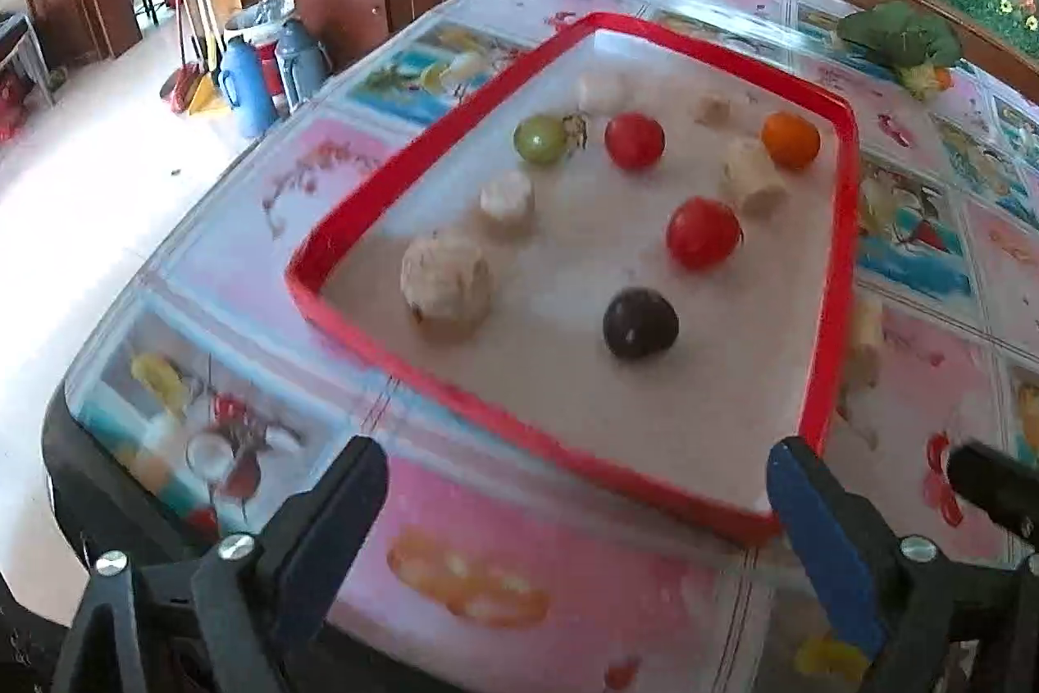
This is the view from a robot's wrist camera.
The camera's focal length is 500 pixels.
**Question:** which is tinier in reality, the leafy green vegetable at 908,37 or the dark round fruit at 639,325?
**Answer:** dark round fruit

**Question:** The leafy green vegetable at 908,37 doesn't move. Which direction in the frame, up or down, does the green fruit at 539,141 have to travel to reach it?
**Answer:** up

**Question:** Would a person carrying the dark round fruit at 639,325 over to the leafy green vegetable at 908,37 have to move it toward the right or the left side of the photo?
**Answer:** right

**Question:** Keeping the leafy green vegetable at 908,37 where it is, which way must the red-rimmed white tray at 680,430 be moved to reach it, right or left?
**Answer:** right

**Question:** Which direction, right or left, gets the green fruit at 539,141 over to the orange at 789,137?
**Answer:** right

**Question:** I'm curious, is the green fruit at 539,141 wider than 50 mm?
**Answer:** No

